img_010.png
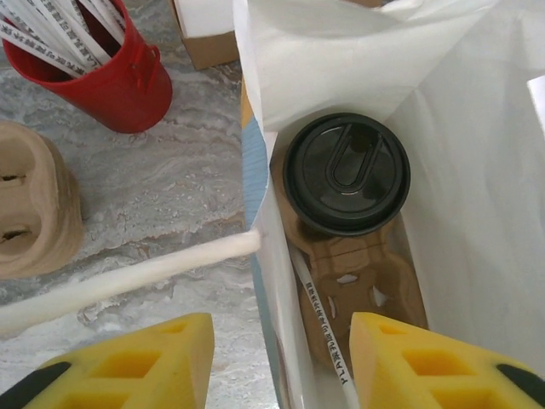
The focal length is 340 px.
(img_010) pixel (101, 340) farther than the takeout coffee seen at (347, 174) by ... 112 mm
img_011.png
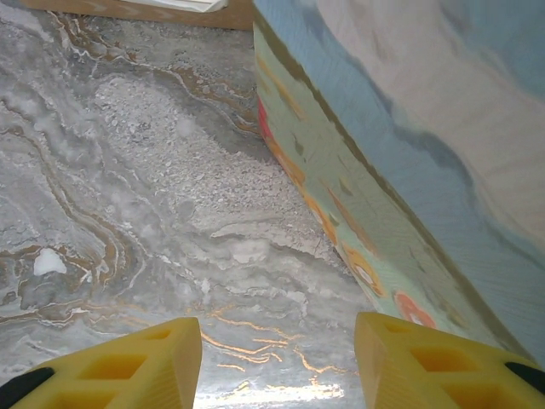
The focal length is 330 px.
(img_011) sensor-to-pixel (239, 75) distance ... 223 mm
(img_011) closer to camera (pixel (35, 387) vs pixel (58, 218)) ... pixel (35, 387)
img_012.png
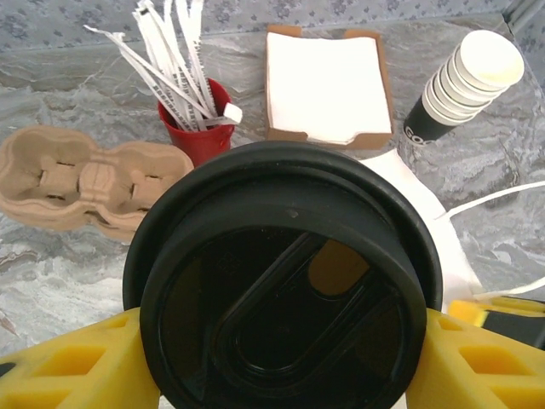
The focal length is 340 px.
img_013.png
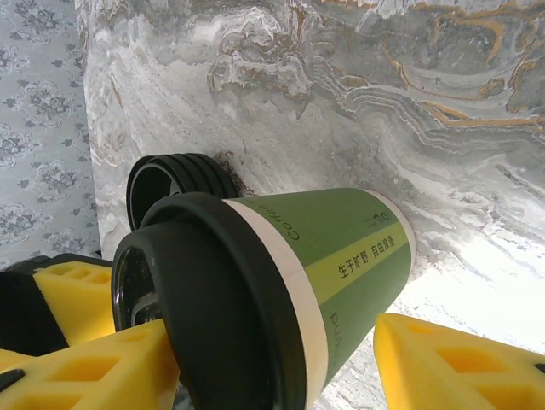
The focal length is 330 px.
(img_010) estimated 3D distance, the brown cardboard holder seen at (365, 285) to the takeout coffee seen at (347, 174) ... 153 mm
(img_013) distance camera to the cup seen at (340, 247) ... 112 mm
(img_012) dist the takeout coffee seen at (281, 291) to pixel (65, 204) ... 378 mm
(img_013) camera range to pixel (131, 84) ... 358 mm
